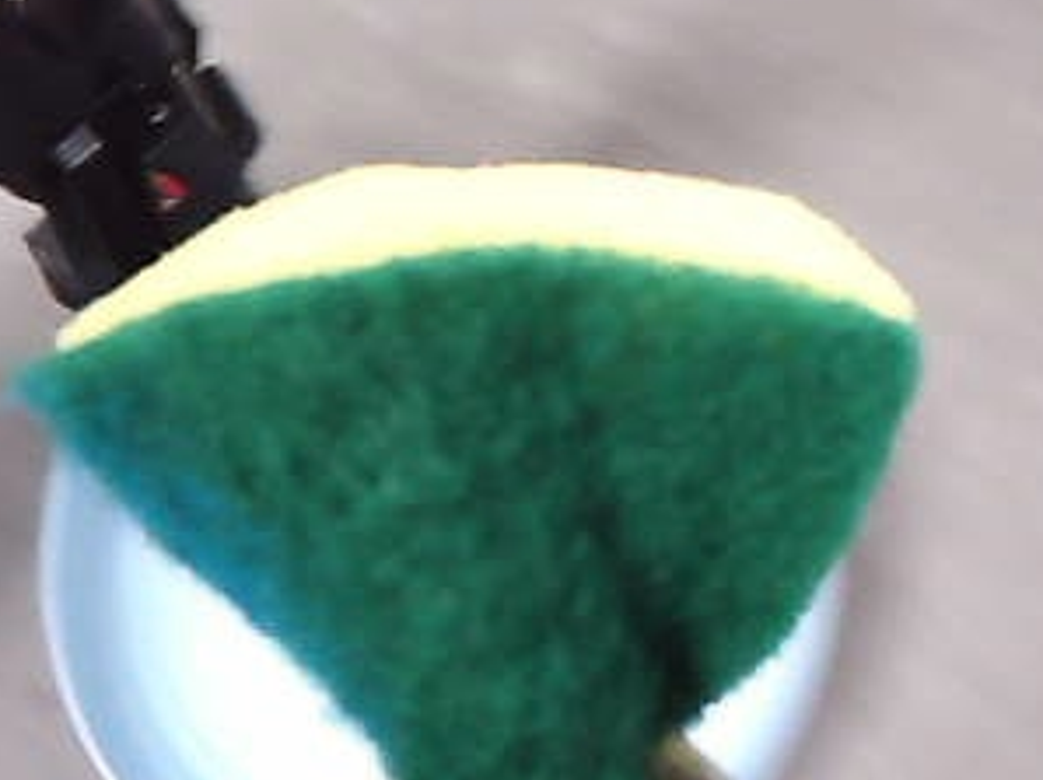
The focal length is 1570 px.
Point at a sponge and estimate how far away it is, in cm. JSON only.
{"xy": [502, 487], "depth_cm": 9.5}
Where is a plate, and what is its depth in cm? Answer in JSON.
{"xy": [201, 697], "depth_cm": 45.4}
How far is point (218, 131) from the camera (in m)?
0.382
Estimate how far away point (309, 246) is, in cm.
9.2
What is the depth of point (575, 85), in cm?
58.8
